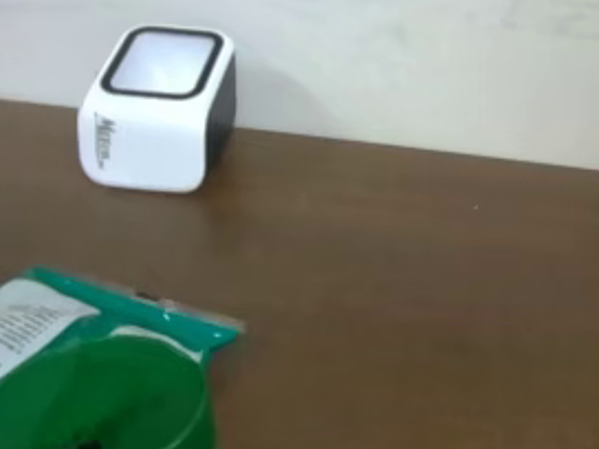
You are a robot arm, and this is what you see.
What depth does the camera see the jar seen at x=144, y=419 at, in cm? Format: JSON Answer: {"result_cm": 23.0}
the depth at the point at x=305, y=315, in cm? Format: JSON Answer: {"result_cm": 41.3}
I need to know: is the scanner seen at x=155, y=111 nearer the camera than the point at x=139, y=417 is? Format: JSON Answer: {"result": false}
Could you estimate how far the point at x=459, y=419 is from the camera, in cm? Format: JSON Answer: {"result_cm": 33.7}
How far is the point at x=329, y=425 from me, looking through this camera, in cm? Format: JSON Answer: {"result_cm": 33.7}
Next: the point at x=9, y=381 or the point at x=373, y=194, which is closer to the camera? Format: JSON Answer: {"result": "point at x=9, y=381"}
